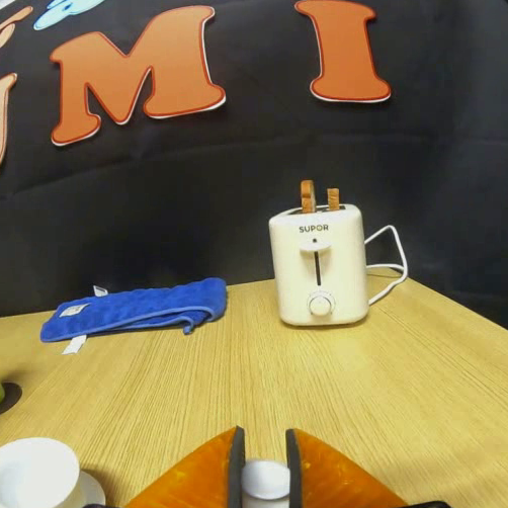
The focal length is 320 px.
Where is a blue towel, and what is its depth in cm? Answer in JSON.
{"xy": [188, 306], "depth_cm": 52.5}
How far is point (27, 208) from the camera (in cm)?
57.9
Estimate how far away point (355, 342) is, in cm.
37.1
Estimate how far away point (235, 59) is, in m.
0.475
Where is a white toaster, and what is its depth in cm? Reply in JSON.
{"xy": [319, 238], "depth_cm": 38.8}
